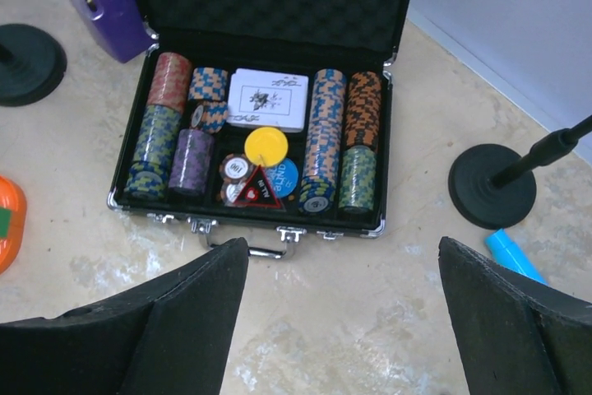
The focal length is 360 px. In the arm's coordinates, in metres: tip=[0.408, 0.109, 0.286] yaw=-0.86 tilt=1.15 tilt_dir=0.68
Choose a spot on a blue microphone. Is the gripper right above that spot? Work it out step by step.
Blue microphone: pixel (511, 253)
Where the gripper would land: (324, 304)
Gap right in the picture ~ 0.211 m
Gap up in the picture ~ 0.055 m
Picture right, in the arm's axes = (cos(yaw), sin(yaw)) = (cos(-0.86), sin(-0.86)) = (0.652, -0.758)
Picture up, in the arm's axes = (-sin(yaw), cos(yaw)) = (0.758, 0.652)
Move = gap right * picture right + gap up * picture up = 0.211 * (0.652, -0.758) + 0.055 * (0.758, 0.652) = (0.179, -0.124) m
New position = tip + move = (0.408, 0.109) + (0.179, -0.124) = (0.587, -0.015) m
Distance to move = sqrt(0.179**2 + (-0.124)**2) = 0.218 m
Lined up (within 0.02 m)? 0.218 >= 0.02, so no
